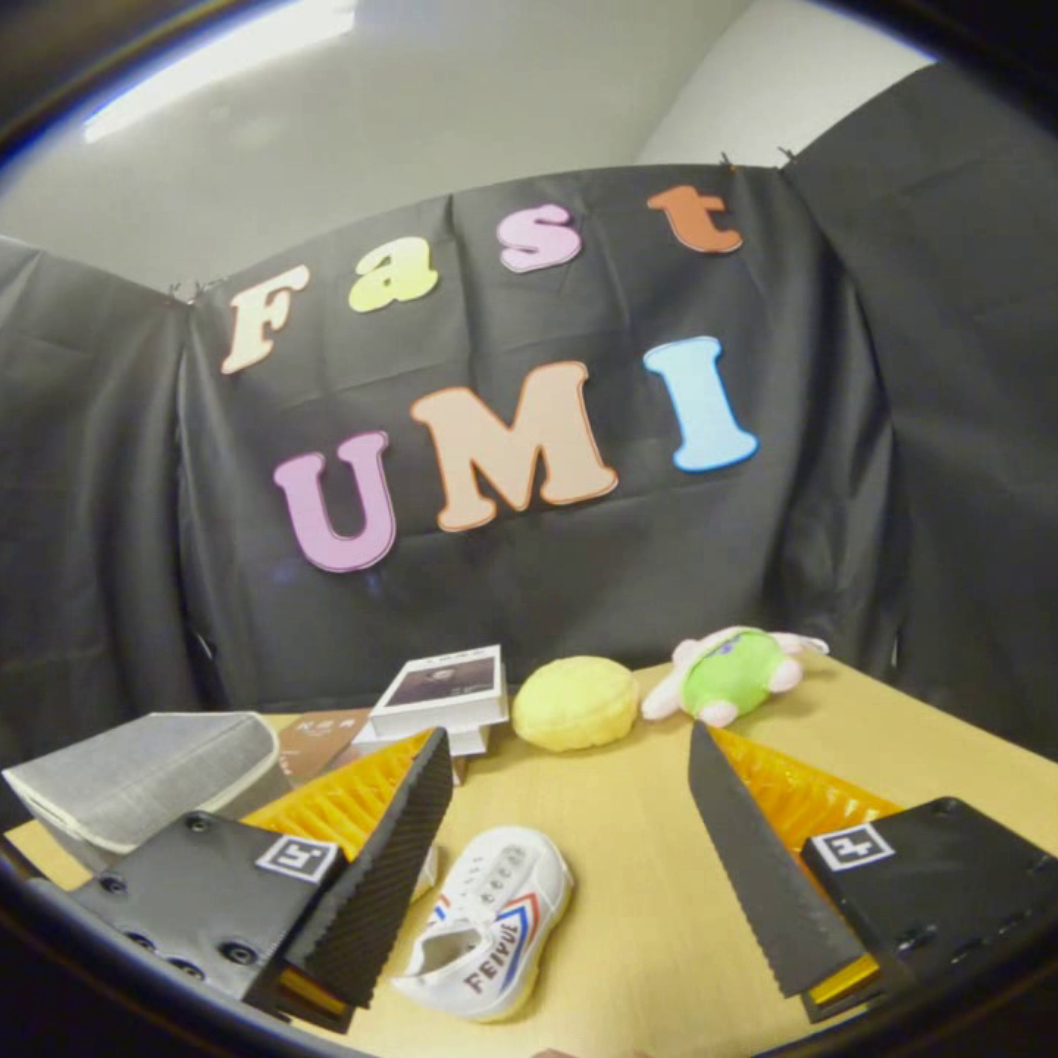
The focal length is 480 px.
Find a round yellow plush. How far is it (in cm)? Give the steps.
Position in the image: (579, 695)
Edge pixels: (513, 703), (637, 703)
Apparent size = 637 - 513 = 124 px
Real size ≈ 15.5 cm
Depth = focal length · real size / apparent size = 480 · 15.5 / 124 = 60.0 cm
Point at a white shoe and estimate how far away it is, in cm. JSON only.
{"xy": [500, 905], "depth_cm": 24.1}
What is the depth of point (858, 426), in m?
0.892
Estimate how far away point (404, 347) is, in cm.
103.6
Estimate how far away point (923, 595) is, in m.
0.873
